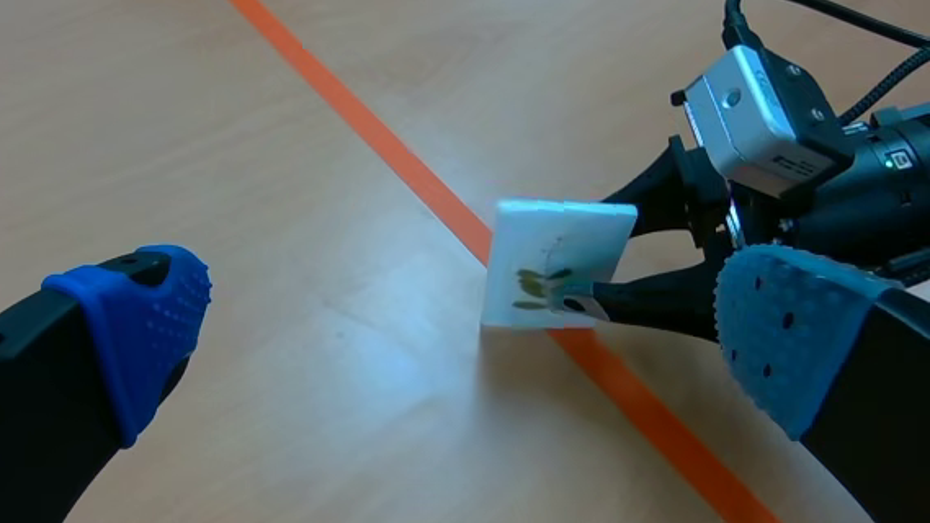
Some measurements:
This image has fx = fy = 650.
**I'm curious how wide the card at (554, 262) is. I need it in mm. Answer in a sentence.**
From the image, the width of the card at (554, 262) is estimated at 60 millimetres.

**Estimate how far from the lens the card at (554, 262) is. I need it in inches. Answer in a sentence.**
The card at (554, 262) is at a depth of 11.7 inches.

